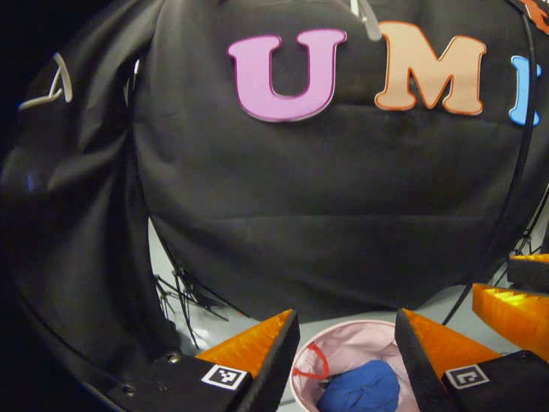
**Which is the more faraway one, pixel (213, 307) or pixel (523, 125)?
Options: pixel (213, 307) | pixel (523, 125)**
pixel (213, 307)

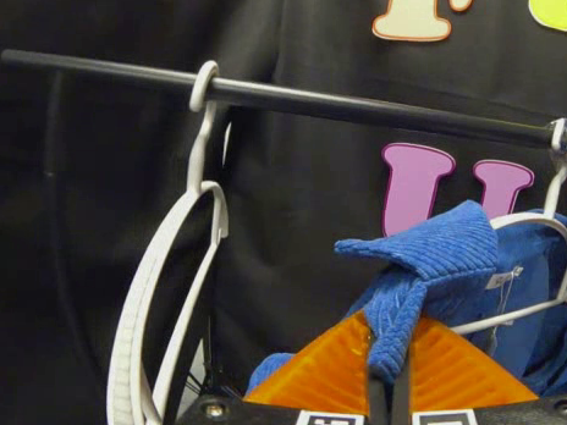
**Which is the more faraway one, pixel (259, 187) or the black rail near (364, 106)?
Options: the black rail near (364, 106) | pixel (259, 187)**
pixel (259, 187)

